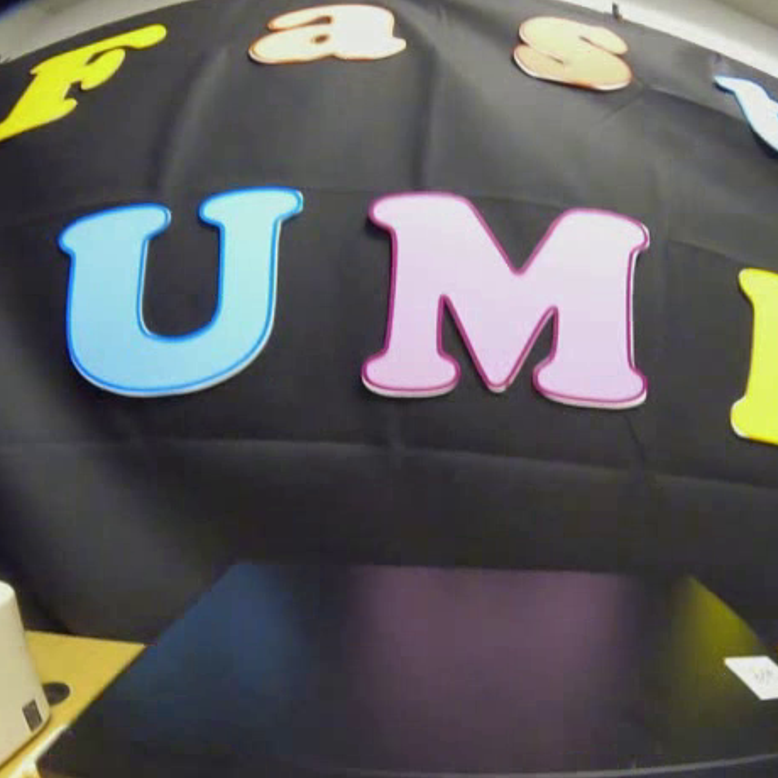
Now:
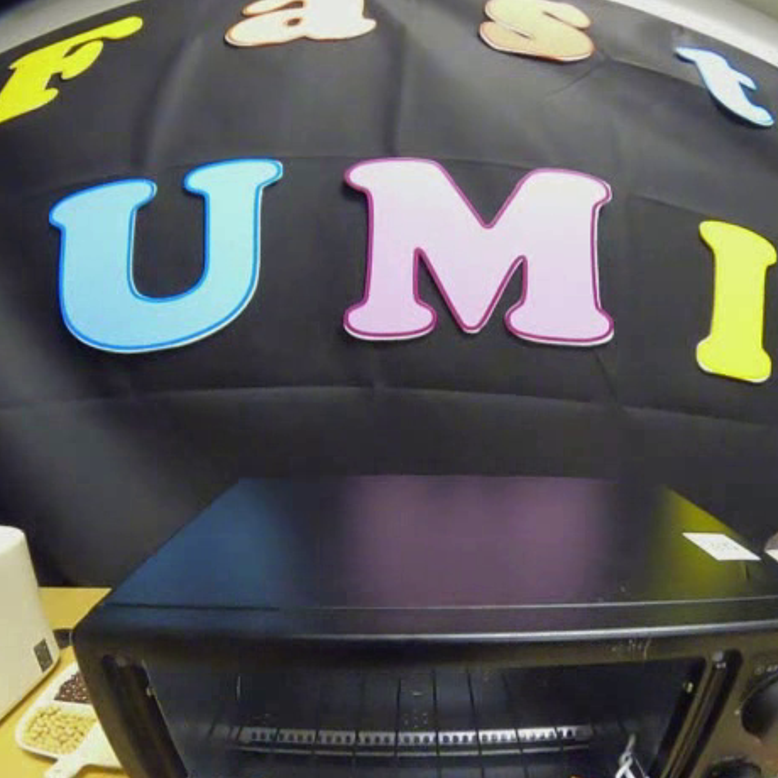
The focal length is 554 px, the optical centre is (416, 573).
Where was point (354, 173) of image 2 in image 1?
[378, 208]
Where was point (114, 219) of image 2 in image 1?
[125, 247]
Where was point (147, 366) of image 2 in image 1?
[155, 410]
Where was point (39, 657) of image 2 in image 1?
[28, 716]
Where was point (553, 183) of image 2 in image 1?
[588, 226]
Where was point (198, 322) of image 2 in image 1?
[209, 366]
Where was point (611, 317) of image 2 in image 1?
[644, 376]
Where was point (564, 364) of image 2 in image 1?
[593, 427]
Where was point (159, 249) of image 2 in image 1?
[172, 283]
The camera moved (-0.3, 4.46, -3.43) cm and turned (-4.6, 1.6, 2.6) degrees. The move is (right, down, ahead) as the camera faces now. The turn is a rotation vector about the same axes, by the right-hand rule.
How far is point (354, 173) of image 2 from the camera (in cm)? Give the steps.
In image 1: (378, 208)
Lens distortion: too large to triangulate
Depth ≈ 52.5 cm
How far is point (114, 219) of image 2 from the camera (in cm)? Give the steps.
In image 1: (125, 247)
Lens distortion: too large to triangulate
Depth ≈ 50.2 cm
